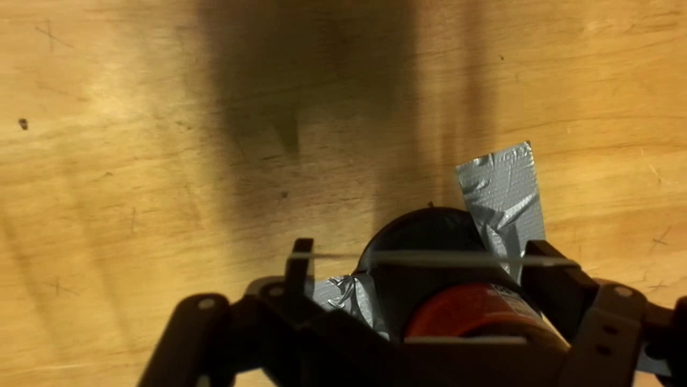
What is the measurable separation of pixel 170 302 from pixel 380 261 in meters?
0.142

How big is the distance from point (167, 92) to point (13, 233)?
0.129 m

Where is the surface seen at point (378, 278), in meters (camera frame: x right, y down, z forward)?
(0.021, 0.053, 0.252)

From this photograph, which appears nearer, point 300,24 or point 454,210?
point 300,24

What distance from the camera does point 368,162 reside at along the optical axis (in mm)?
245

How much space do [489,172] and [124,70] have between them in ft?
0.730

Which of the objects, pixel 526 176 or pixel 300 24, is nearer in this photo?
pixel 300 24

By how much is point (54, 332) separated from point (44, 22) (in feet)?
0.635

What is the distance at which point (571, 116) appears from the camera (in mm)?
247

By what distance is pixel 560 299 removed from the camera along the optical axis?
0.438 feet

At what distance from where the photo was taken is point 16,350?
0.264 metres

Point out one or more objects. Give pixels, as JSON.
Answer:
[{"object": "rubber band", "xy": [440, 258]}]

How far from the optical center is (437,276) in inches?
8.47

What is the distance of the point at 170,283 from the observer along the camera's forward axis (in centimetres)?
25.8

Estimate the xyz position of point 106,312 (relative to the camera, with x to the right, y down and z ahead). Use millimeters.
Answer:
(-158, 77, 260)

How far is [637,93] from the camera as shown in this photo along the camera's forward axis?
0.246 meters

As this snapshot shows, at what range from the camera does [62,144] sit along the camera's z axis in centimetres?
22.2
